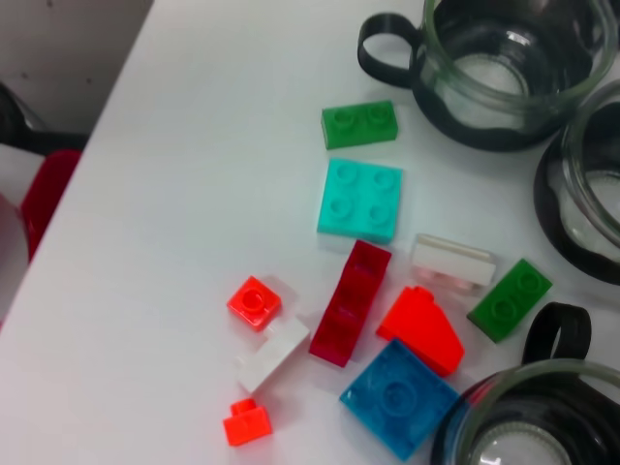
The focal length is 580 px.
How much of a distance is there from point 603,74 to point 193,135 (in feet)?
0.549

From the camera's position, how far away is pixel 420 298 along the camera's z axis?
0.740ft

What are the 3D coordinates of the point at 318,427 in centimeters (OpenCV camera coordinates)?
(0.1, 7.1, 21.8)

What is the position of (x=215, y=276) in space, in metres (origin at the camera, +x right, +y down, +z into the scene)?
(-0.040, 0.016, 0.237)

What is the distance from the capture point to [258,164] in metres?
0.256

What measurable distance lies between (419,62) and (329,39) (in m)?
0.060

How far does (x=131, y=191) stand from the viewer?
249 millimetres

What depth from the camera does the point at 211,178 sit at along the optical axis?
0.253 m

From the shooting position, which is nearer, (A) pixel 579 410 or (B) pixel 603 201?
(A) pixel 579 410

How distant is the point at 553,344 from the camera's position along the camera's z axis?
0.710 ft

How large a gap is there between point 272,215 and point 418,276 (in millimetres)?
66

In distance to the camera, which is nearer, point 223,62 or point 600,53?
point 600,53

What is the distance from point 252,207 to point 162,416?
89mm

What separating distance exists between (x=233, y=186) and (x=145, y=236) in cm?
4.2

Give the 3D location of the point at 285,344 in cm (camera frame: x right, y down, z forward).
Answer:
(-1.1, 4.0, 21.6)

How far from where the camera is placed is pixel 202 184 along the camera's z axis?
9.90 inches

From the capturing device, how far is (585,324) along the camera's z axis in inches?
8.25

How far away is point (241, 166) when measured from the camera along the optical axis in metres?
0.255

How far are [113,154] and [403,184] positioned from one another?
0.413ft

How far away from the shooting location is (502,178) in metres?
0.257
